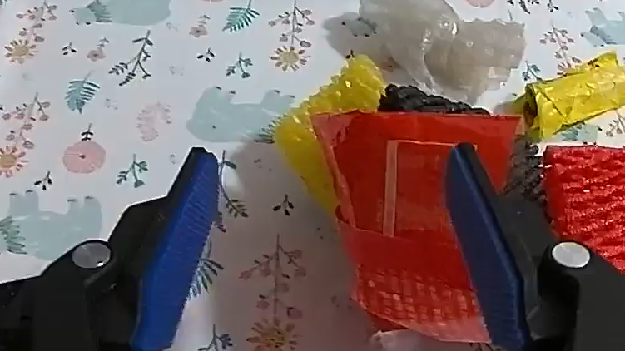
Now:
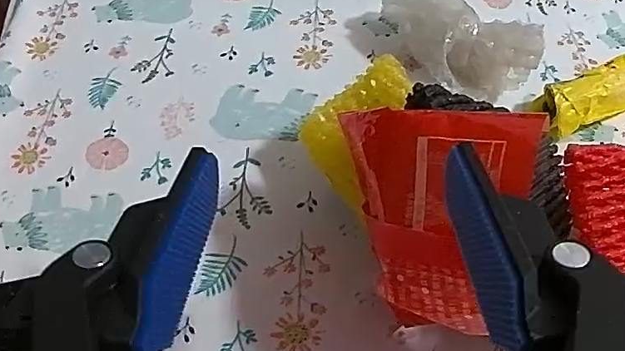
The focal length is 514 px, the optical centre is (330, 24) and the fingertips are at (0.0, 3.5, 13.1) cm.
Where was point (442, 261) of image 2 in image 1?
[414, 267]
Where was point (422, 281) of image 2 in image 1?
[393, 287]
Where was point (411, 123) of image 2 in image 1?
[383, 126]
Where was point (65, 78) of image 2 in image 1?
[43, 81]
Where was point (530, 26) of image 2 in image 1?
[511, 24]
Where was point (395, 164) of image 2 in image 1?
[367, 168]
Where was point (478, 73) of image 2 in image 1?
[458, 73]
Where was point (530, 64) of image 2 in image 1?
[510, 63]
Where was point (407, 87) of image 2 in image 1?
[380, 89]
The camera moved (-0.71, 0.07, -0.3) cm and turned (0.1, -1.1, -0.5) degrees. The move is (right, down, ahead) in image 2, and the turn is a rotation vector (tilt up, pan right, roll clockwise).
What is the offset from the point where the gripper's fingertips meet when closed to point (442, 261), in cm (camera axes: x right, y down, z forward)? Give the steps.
Match in image 1: (414, 267)
Lens distortion: too large to triangulate
Estimated depth: about 14.0 cm
Right of the camera: about 3.4 cm
Down from the camera: about 7.1 cm
Offset = (right, down, depth) - fingertips = (3.4, 7.1, 14.0) - (0.0, 3.5, 13.1) = (3.4, 3.6, 0.9) cm
Would closing now pinch that exact spot? no
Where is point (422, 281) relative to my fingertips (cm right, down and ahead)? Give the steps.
Match in image 1: (393, 287)
Lens distortion: too large to triangulate
Estimated depth: about 14.4 cm
Right of the camera: about 2.9 cm
Down from the camera: about 8.0 cm
Offset = (right, down, depth) - fingertips = (2.9, 8.0, 14.4) - (0.0, 3.5, 13.1) = (2.9, 4.5, 1.3) cm
Would closing now pinch that exact spot? no
